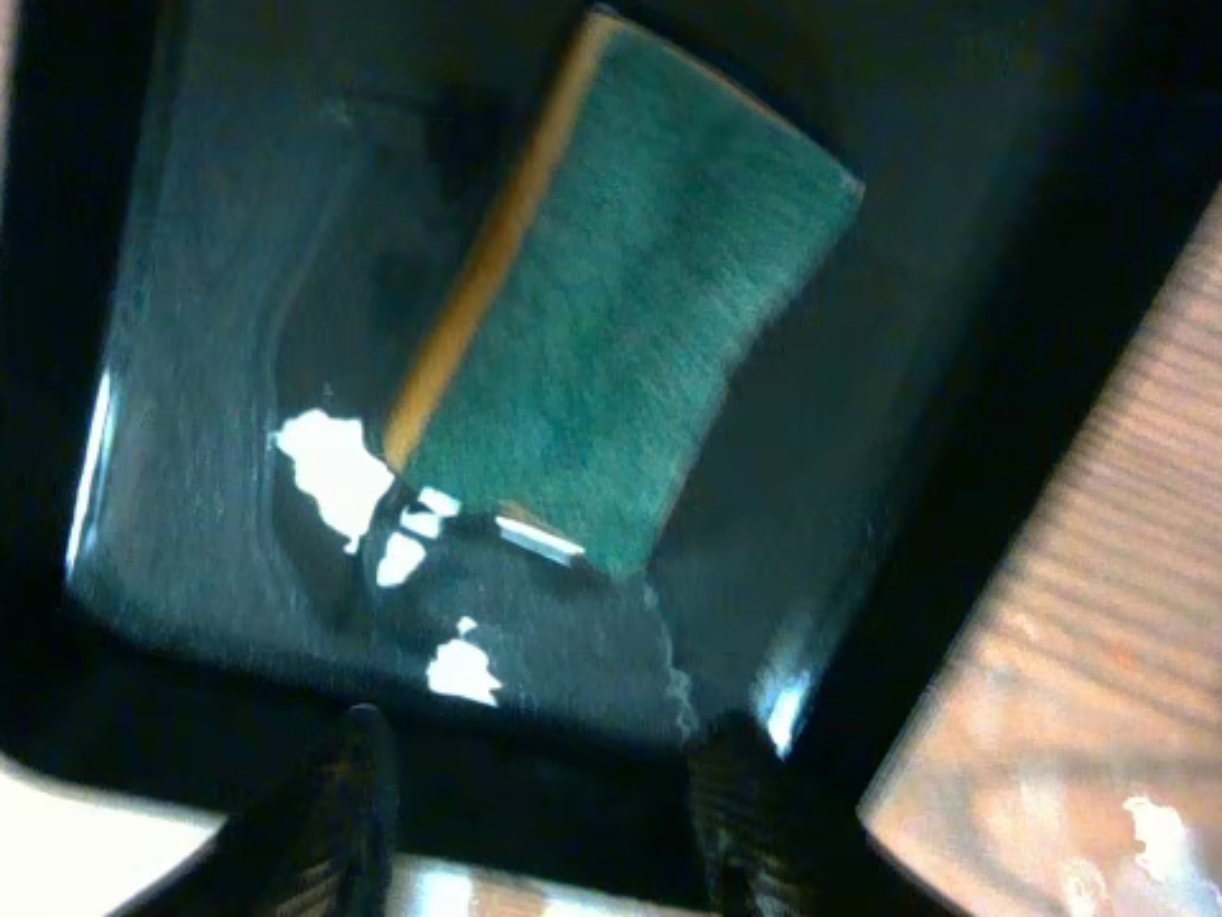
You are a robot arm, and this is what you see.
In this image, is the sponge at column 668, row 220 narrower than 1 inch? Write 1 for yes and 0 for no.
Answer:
0
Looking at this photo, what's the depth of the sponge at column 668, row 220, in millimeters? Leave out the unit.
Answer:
144
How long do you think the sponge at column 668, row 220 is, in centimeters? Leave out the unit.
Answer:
8.6
